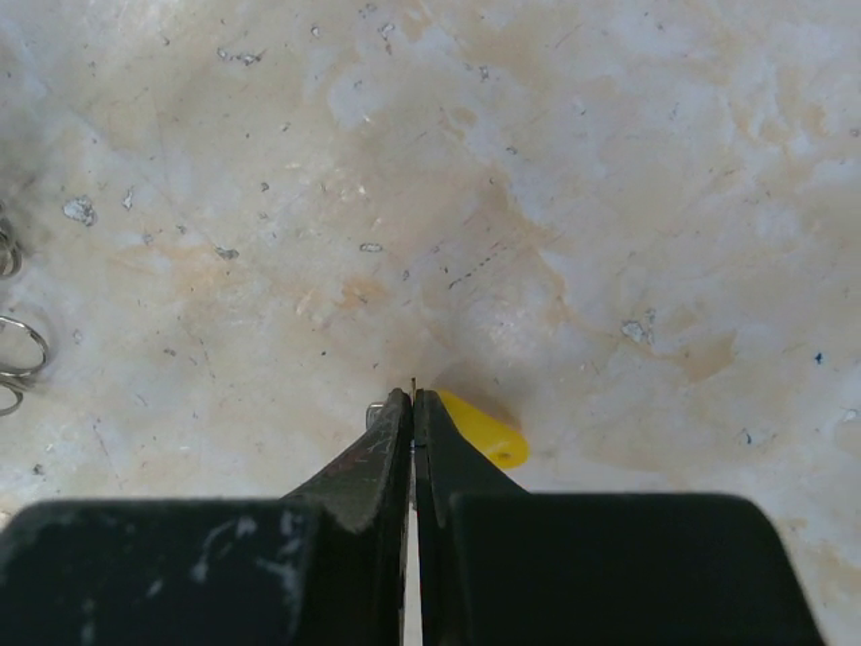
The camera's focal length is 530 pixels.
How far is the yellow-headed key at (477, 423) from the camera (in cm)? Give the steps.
True size ≈ 3.8 cm
Opposite edges: (438, 389), (524, 463)
Size in pixels = √((524 − 438)² + (463 − 389)²) = 113 px
Distance from the camera = focal length × true size ÷ size in pixels = 530 × 3.8 ÷ 113 = 17.8 cm
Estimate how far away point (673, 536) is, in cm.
3.3
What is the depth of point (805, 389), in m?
0.17
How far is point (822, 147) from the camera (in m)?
0.15
